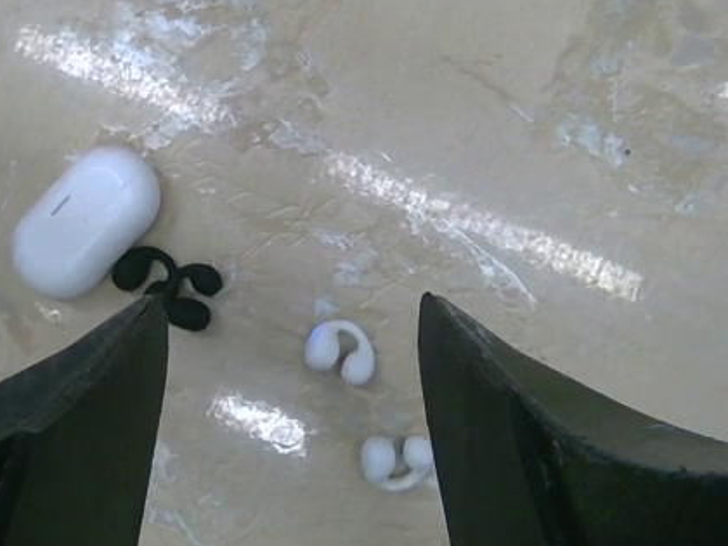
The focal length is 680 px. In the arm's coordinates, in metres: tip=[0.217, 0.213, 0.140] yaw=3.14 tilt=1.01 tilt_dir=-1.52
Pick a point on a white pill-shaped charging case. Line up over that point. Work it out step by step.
White pill-shaped charging case: pixel (101, 205)
Spot straight below the gripper: (322, 315)
Gap right in the picture ~ -0.082 m
Gap up in the picture ~ 0.042 m
Picture right, in the arm's axes = (cos(yaw), sin(yaw)) = (cos(3.14), sin(3.14)) = (-1.000, 0.002)
Picture up, in the arm's axes = (-sin(yaw), cos(yaw)) = (-0.002, -1.000)
Move = gap right * picture right + gap up * picture up = -0.082 * (-1.000, 0.002) + 0.042 * (-0.002, -1.000) = (0.082, -0.042) m
Target = tip + move = (0.217, 0.213) + (0.082, -0.042) = (0.299, 0.171) m
Length of the move = sqrt(0.082**2 + (-0.042)**2) = 0.092 m
Lined up already (within 0.02 m)? 0.092 >= 0.02, so no
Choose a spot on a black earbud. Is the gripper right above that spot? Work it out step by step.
Black earbud: pixel (189, 314)
Spot straight below the gripper: (322, 315)
Gap right in the picture ~ -0.051 m
Gap up in the picture ~ 0.001 m
Picture right, in the arm's axes = (cos(yaw), sin(yaw)) = (cos(3.14), sin(3.14)) = (-1.000, 0.002)
Picture up, in the arm's axes = (-sin(yaw), cos(yaw)) = (-0.002, -1.000)
Move = gap right * picture right + gap up * picture up = -0.051 * (-1.000, 0.002) + 0.001 * (-0.002, -1.000) = (0.051, -0.001) m
Target = tip + move = (0.217, 0.213) + (0.051, -0.001) = (0.268, 0.212) m
Length of the move = sqrt(0.051**2 + (-0.001)**2) = 0.051 m
Lined up (within 0.02 m)? 0.051 >= 0.02, so no
